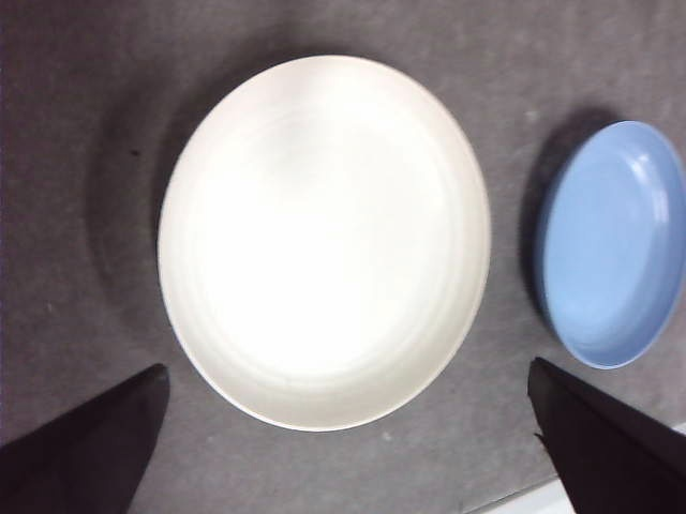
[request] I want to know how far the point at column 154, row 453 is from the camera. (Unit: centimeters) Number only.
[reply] 25.0
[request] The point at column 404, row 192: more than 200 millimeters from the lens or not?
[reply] yes
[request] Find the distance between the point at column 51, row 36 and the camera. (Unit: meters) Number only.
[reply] 0.210
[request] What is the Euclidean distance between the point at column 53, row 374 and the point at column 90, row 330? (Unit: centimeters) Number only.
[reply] 2.4
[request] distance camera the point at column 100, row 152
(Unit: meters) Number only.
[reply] 0.223
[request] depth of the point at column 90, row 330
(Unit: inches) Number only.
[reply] 9.0
